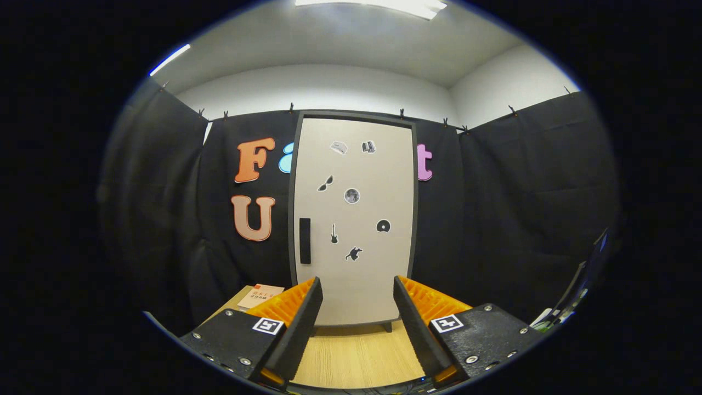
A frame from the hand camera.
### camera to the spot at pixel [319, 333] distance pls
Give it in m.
Approximately 0.537m

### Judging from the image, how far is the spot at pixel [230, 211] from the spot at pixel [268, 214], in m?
Approximately 0.306m

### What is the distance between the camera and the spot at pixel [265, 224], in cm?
Approximately 107.0cm

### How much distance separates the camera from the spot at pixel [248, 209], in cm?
Approximately 106.0cm

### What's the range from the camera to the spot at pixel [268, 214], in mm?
Approximately 1077mm

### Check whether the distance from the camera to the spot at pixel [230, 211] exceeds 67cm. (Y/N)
Y

